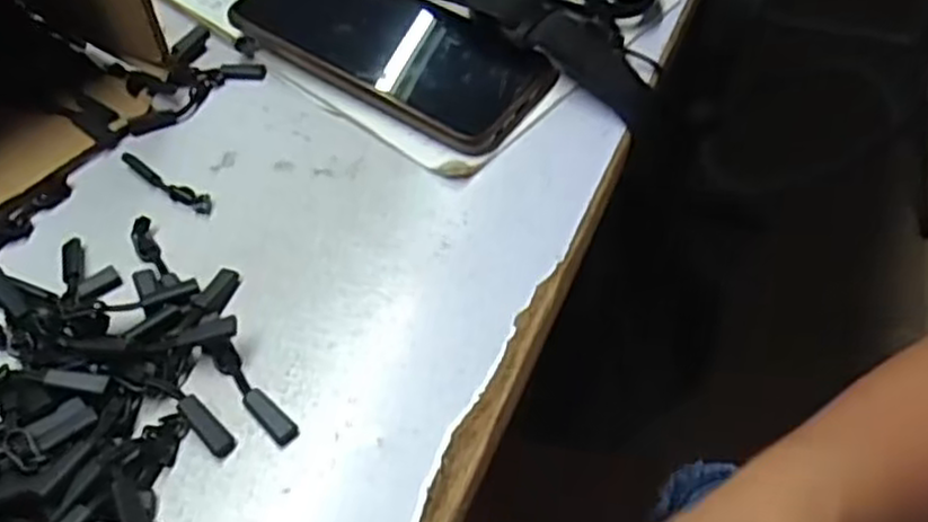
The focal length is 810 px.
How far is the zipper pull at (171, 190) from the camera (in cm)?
38.1
